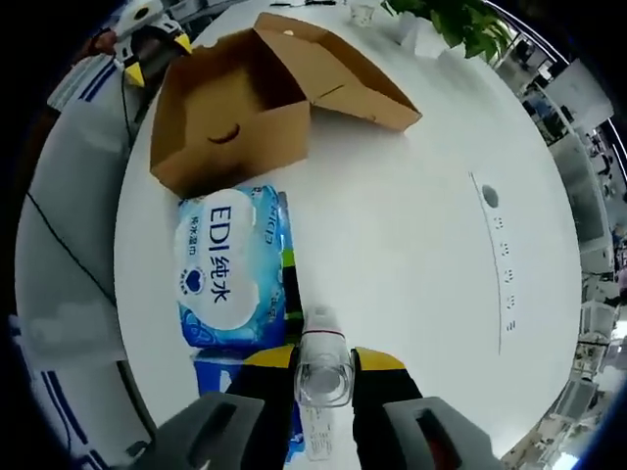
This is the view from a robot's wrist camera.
The segment joining the surface at [280, 144] and the surface at [303, 366] has a length of 18.8cm.
The segment joining the surface at [299, 305] and the surface at [230, 300] has a length of 8.0cm.
The segment joining the surface at [257, 248] and the surface at [324, 377] has a length of 10.5cm.
The z-distance from the camera to the surface at [299, 305] is 19.9cm.
Relative to the camera, the surface at [252, 315] sits at a depth of 13.6cm.
In this image, the depth of the surface at [230, 300] is roughly 13.3cm.
